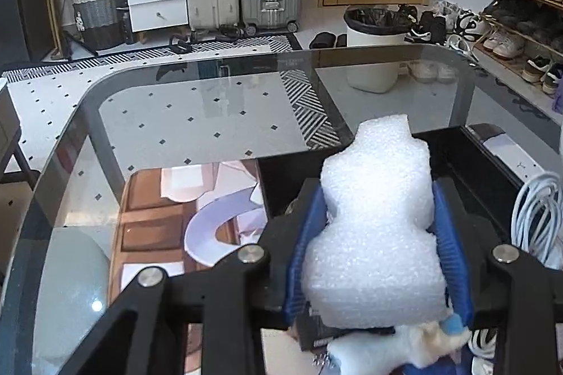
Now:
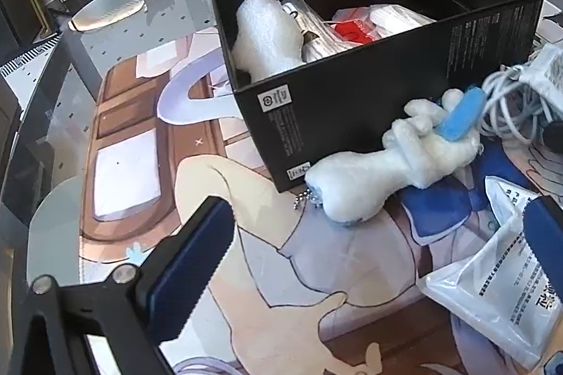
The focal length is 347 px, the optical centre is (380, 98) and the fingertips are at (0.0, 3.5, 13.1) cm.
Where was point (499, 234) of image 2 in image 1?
out of view
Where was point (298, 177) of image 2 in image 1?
[321, 345]
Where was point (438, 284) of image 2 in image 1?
out of view
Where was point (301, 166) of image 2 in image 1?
[326, 339]
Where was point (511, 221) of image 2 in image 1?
out of view
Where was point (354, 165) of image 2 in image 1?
[370, 347]
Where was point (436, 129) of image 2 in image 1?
[440, 325]
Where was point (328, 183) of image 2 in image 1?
[347, 359]
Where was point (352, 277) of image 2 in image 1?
out of view
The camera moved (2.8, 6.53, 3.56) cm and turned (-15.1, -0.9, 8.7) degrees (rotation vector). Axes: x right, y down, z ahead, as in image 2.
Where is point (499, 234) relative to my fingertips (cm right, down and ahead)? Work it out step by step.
Match in image 1: out of view, so can't triangulate
Estimated depth ≈ 13.6 cm
Right of the camera ≈ 5.2 cm
Down from the camera ≈ 5.9 cm
From the fingertips = (right, down, depth) - fingertips = (5.2, 5.9, 13.6) - (0.0, 3.5, 13.1) = (5.2, 2.4, 0.5) cm
Would the fingertips close on that exact spot? no
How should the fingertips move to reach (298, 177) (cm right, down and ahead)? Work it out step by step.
Match in image 1: (321, 345)
Lens distortion: large, but it mostly cancels out here
Without the rotation = (321, 345) rotated by (15.1, 0.9, -8.7) degrees = (361, 231)
Shift in x = 361 - 298 = 63 px
Pixels from centre = 361 - 380 = -19 px
Depth = (focal length · move right - pixels from centre · move ahead) / shift = (347 · 2.8 - (-19) · 3.56) / 63 = (971.6 - (-67.64)) / 63 = 1039.24 / 63 = 16.5 cm
Right of the camera ≈ -4.0 cm
Down from the camera ≈ 3.9 cm
From the fingertips = (right, down, depth) - fingertips = (-4.0, 3.9, 16.5) - (0.0, 3.5, 13.1) = (-4.0, 0.4, 3.4) cm
Would the fingertips close on that exact spot? no
